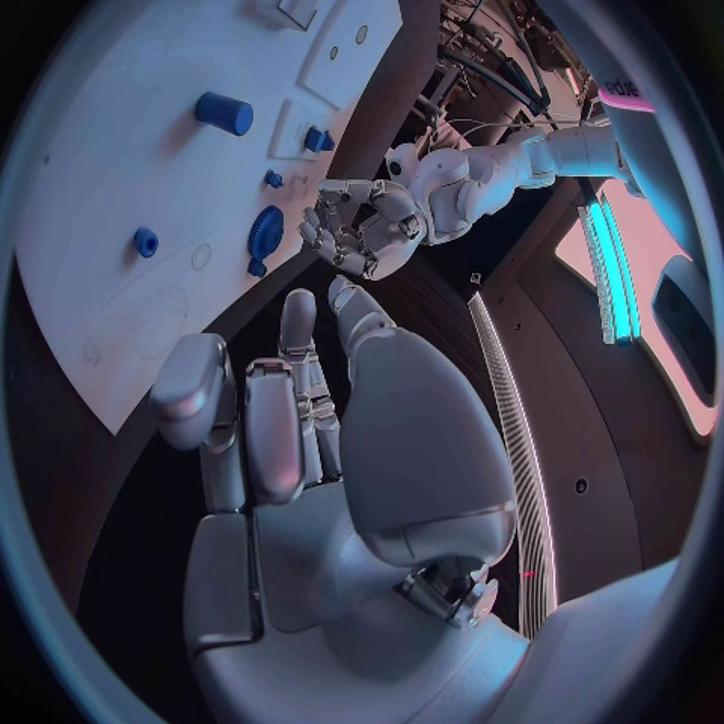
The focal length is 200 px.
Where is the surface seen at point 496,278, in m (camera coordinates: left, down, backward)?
(-2.126, -1.004, -2.547)

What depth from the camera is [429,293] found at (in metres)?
2.00

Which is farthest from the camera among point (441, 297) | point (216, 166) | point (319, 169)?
point (441, 297)

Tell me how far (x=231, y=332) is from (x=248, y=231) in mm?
157

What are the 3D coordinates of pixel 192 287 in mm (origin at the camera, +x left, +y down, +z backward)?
(163, -59, -158)

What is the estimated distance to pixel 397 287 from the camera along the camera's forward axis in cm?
158.6

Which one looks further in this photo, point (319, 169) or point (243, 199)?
point (319, 169)

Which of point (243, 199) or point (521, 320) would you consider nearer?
point (243, 199)

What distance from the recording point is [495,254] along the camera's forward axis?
8.237ft

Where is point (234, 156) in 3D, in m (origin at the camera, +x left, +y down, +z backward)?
(0.104, -0.140, -0.121)

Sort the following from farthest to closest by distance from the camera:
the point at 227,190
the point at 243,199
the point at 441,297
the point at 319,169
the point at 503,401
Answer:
the point at 441,297 → the point at 503,401 → the point at 319,169 → the point at 243,199 → the point at 227,190

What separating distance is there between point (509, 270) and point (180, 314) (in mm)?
3372

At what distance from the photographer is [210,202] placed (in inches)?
5.03

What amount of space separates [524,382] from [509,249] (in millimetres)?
1804

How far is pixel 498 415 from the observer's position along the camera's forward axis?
172.3 centimetres

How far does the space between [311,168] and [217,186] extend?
0.561 ft

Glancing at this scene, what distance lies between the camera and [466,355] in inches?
72.56

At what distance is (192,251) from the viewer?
13.7cm

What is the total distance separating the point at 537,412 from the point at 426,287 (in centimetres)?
148.7

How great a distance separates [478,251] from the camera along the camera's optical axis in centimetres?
257.0

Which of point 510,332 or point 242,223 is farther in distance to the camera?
point 510,332

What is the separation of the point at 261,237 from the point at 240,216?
0.148ft

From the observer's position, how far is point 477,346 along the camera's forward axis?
7.390 ft
